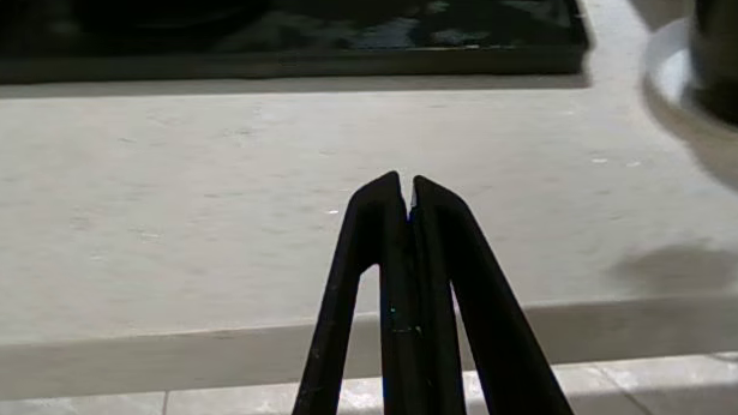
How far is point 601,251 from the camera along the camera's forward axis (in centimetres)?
32.2

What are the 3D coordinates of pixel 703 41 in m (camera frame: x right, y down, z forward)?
(0.151, -0.075, 0.363)

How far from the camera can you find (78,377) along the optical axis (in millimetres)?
308

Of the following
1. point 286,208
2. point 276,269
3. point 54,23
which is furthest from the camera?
point 54,23

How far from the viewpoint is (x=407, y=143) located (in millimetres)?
381

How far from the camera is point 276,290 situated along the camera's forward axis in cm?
31.3

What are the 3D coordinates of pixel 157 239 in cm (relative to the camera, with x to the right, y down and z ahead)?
(-9.4, 1.4, 33.9)

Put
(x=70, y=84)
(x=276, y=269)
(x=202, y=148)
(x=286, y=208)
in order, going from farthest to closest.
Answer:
(x=70, y=84), (x=202, y=148), (x=286, y=208), (x=276, y=269)

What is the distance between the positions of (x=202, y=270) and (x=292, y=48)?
168 mm

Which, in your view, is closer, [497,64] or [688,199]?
[688,199]

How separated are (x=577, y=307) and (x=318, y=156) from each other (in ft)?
0.47

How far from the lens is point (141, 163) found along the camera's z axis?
14.89 inches

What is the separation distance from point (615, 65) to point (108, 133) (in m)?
0.27

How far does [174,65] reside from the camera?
41.7 cm

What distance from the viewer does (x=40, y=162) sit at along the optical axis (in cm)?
38.3

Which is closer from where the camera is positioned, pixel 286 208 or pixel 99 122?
pixel 286 208

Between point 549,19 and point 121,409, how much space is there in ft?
3.37

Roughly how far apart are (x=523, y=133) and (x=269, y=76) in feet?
0.46

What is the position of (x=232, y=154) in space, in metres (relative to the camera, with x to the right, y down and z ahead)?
(-0.068, -0.026, 0.381)

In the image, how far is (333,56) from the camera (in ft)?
1.38

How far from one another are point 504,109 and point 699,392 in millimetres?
988

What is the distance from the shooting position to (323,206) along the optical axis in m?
0.35

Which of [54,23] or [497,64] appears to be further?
[54,23]
